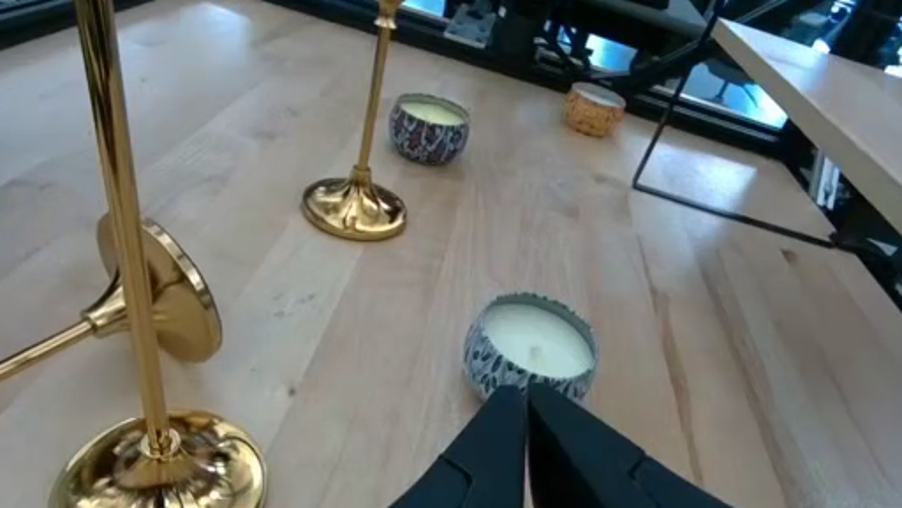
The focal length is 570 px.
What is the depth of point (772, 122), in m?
0.723
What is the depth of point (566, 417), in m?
0.088
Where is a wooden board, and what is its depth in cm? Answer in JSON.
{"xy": [776, 387], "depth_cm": 34.1}
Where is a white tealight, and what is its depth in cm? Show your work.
Location: (538, 341)
Edge pixels: (485, 314), (590, 367)
Size in pixels = sqrt((590 - 485)^2 + (367 - 314)^2) = 118 px
Actual size ≈ 5.5 cm
Depth = focal length * actual size / size in pixels = 570 * 5.5 / 118 = 26.6 cm
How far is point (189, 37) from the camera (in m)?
0.507
